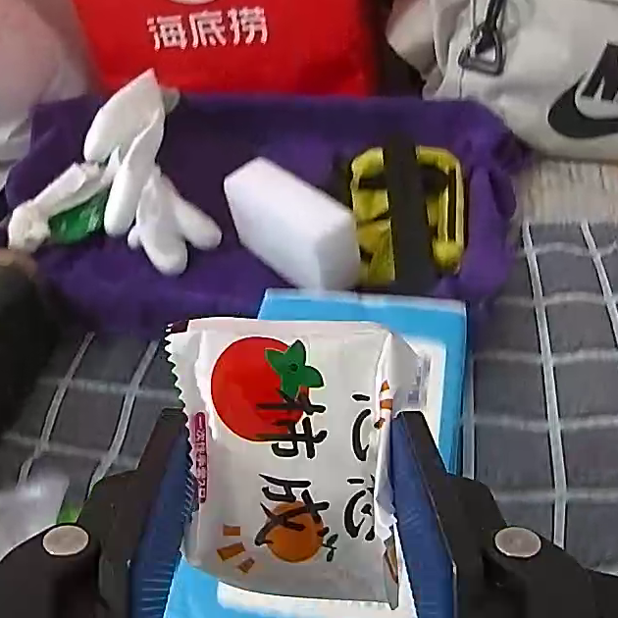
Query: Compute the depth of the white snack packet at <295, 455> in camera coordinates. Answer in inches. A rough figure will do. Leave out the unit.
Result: 4
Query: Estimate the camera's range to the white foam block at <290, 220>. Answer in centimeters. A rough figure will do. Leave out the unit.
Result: 31
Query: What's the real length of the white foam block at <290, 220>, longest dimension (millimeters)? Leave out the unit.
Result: 91
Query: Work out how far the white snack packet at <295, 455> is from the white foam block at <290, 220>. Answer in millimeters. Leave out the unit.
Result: 207
